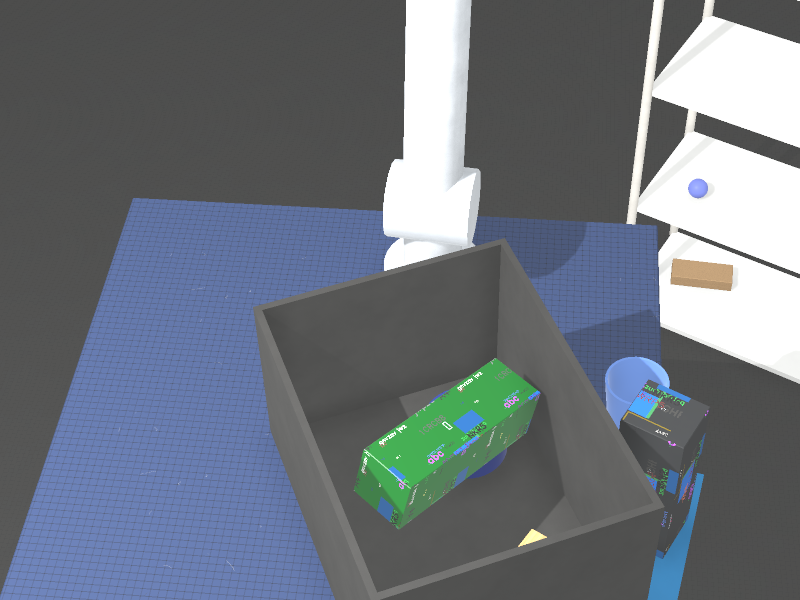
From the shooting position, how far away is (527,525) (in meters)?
1.66

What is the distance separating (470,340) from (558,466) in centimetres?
19.3

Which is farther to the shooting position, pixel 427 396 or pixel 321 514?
pixel 427 396

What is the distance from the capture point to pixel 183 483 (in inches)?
67.54

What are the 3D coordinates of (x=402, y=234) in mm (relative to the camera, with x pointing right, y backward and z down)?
(3, -1822, -82)

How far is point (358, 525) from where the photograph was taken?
5.461 feet

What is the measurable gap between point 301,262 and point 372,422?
297 millimetres

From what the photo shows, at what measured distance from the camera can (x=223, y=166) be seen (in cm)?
352.3

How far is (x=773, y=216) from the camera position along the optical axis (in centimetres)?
291.3

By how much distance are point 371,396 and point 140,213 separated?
19.03 inches

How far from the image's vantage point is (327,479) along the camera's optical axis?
1442 mm

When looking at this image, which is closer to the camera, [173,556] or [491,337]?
[173,556]

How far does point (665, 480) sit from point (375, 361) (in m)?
0.39

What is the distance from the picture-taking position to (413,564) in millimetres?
1627

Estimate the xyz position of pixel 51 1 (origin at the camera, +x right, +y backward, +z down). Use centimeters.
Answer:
(-95.9, -401.1, -82.1)

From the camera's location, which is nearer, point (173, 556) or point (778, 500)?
point (173, 556)

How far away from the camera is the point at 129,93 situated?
372.5cm
